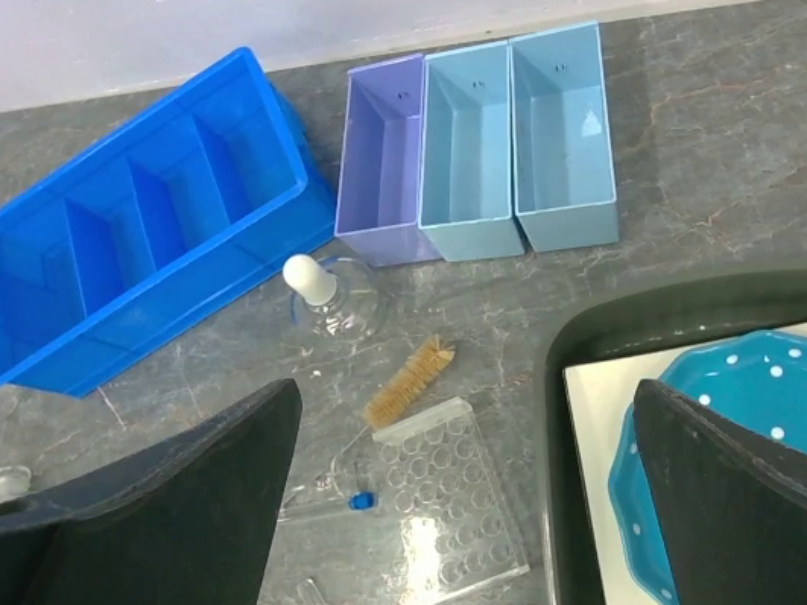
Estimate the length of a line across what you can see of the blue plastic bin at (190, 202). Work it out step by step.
Real size: about 20.8 cm
Edges: (83, 152), (192, 324)
Size in pixels = sqrt((192 - 83)^2 + (324 - 152)^2) = 204 px
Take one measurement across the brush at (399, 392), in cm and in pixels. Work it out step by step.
Real size: about 9.0 cm
Edges: (370, 425), (444, 344)
Size in pixels = sqrt((444 - 370)^2 + (425 - 344)^2) = 110 px
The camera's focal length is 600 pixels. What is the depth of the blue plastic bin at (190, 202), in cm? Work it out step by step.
Distance = focal length * real size / size in pixels = 600 * 20.8 / 204 = 61.2 cm
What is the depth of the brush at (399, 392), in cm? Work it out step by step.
Distance = focal length * real size / size in pixels = 600 * 9.0 / 110 = 49.1 cm
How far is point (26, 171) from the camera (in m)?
0.748
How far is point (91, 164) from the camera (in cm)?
60.0
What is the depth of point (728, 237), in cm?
46.6
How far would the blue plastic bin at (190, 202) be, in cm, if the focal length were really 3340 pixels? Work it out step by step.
Distance = focal length * real size / size in pixels = 3340 * 20.8 / 204 = 340.5 cm
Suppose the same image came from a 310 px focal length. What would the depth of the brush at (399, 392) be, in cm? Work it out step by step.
Distance = focal length * real size / size in pixels = 310 * 9.0 / 110 = 25.4 cm
